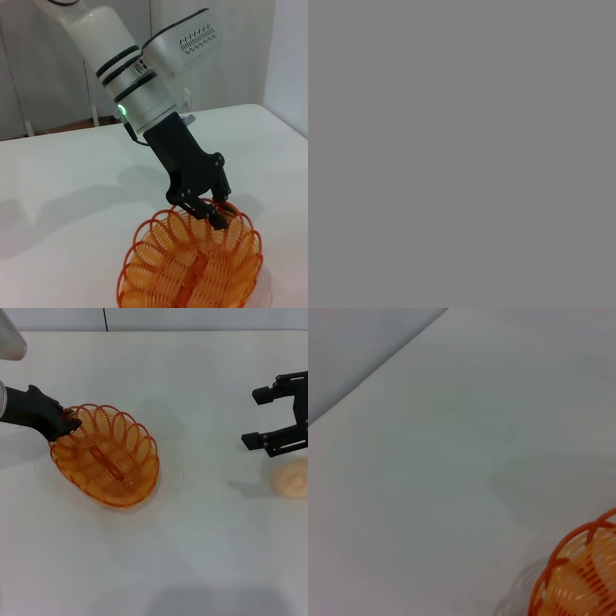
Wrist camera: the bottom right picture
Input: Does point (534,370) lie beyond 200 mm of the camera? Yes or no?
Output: Yes
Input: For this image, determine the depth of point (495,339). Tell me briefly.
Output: 413 mm or so.
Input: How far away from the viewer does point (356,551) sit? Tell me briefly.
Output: Estimated at 262 mm.
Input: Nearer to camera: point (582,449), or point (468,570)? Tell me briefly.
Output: Point (468,570), it seems.
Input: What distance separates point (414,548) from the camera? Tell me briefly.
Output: Close to 261 mm.
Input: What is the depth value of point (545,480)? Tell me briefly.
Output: Around 294 mm.
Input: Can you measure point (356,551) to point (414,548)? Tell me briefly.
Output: Around 40 mm.
